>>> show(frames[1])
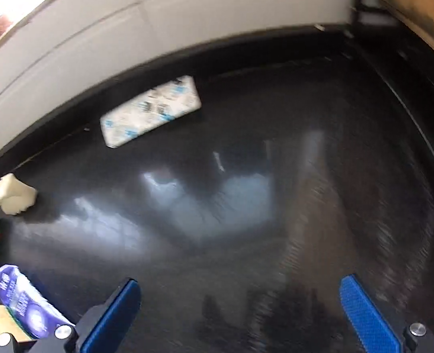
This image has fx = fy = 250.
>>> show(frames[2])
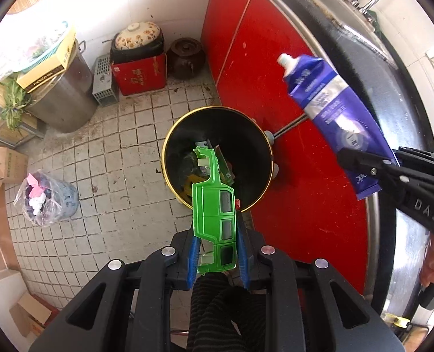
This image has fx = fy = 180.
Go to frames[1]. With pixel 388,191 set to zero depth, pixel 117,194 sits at 6 centimetres.
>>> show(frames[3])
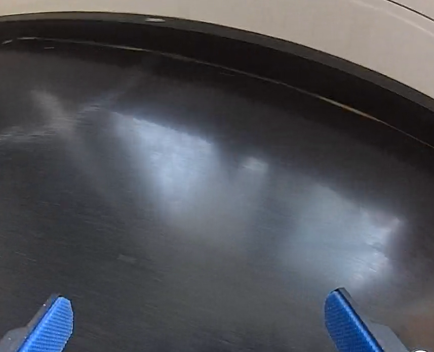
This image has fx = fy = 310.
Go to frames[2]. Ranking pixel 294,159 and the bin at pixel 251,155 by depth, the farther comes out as the bin at pixel 251,155.
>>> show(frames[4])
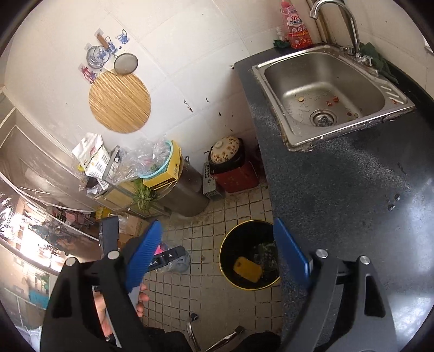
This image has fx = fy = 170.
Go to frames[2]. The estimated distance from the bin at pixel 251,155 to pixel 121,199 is 64 centimetres.
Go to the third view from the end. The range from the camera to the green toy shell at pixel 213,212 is 10 centimetres.
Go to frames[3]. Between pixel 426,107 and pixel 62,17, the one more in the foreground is pixel 426,107.
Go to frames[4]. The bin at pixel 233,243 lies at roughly 58 centimetres from the camera.
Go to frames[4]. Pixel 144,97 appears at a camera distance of 86 centimetres.
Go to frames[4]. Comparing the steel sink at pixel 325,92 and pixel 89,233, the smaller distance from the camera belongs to the steel sink at pixel 325,92.
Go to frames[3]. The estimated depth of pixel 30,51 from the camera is 33 centimetres.
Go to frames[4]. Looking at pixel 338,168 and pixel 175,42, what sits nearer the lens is pixel 338,168.
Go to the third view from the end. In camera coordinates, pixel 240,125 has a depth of 40 centimetres.
